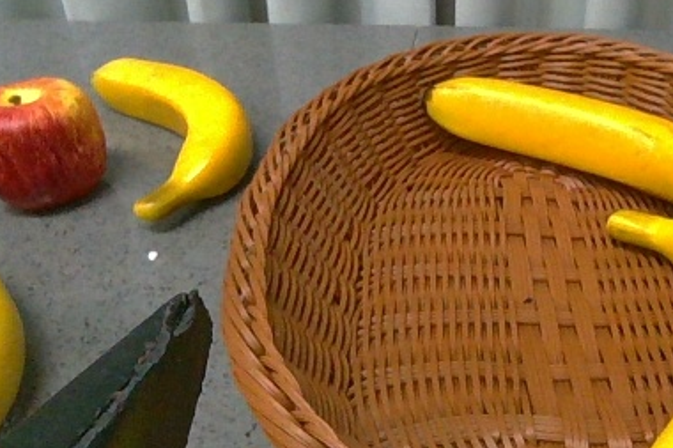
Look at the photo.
Prompt: The gripper needs to line up with the small banana @ column 176, row 98; what side-to-side move does that take?
Response: 16.0 cm left.

Prompt: How far ahead, along the approach direction, is the larger banana @ column 636, row 147 from the gripper fingers?
Response: 23.4 cm.

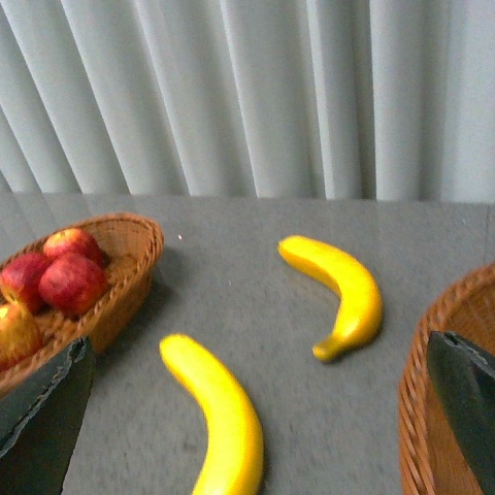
Prompt: The gripper needs to line up with the wicker basket @ column 483, row 308; what side-to-side move does that take?
Response: 18.6 cm right.

Prompt: How far ahead, along the approach direction, is the wicker basket @ column 483, row 308 from the gripper fingers?
Response: 16.0 cm.

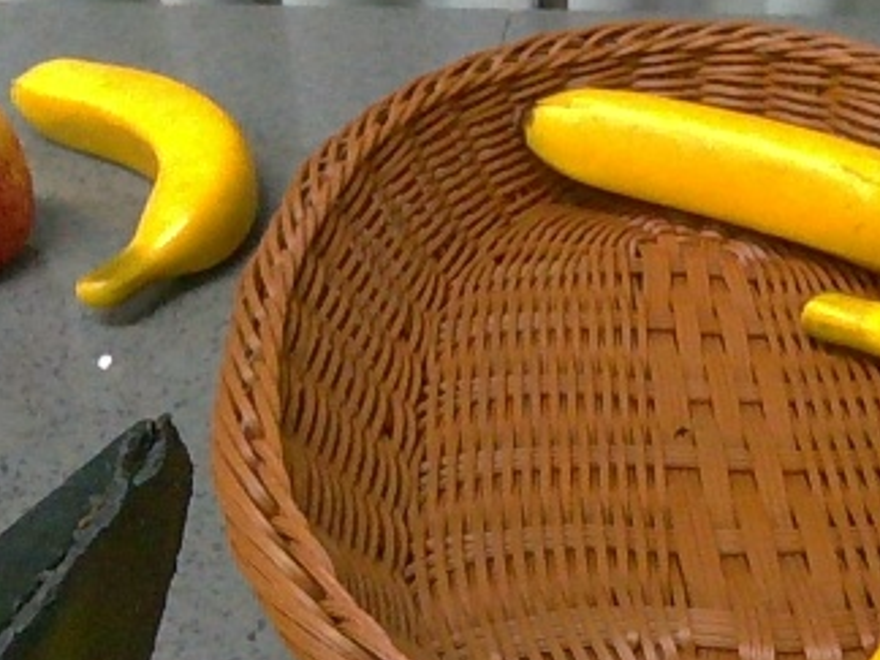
Prompt: The gripper needs to line up with the larger banana @ column 832, row 194; what side-to-side move does that take?
Response: 10.1 cm right.

Prompt: How far ahead, along the approach direction, is the wicker basket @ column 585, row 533 from the gripper fingers?
Response: 12.3 cm.

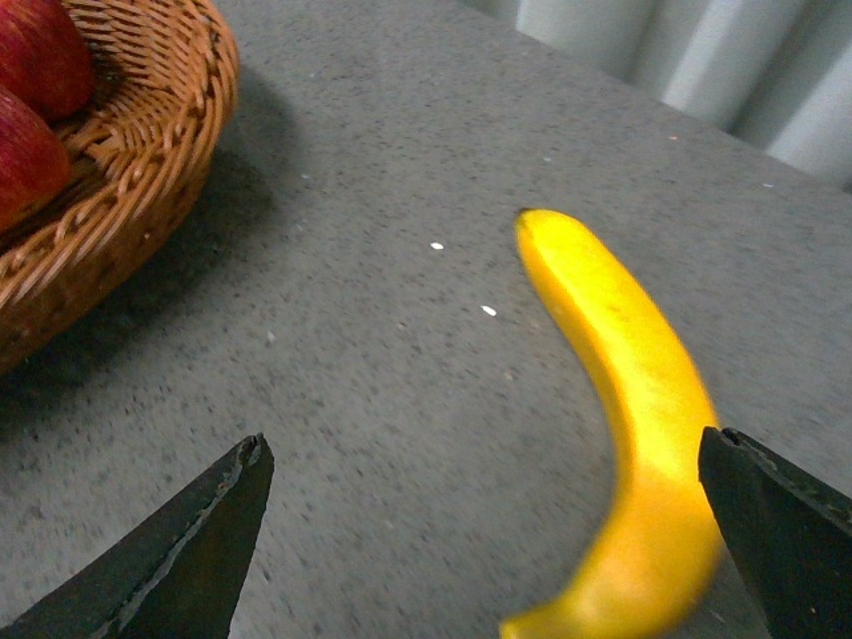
Prompt: The gripper needs to line up with the small banana; what side-to-side move does that take?
Response: 6.2 cm right.

Prompt: How far ahead, along the approach direction, is the wicker basket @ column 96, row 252 from the gripper fingers?
Response: 10.1 cm.

